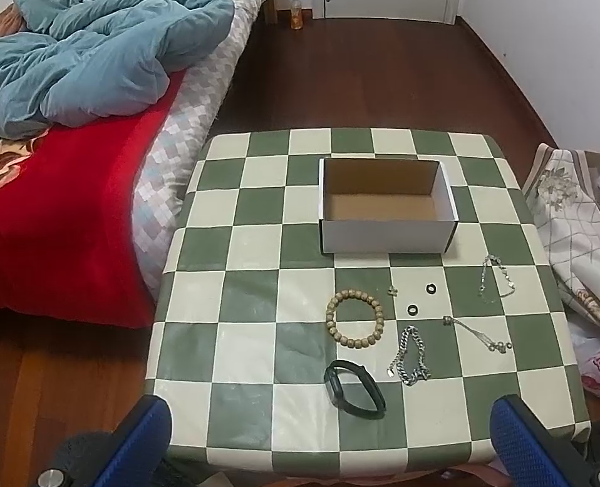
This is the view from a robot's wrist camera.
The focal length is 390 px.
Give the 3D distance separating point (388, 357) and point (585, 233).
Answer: around 73.2 centimetres
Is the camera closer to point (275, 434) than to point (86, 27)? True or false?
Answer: true
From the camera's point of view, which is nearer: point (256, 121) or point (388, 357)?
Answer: point (388, 357)
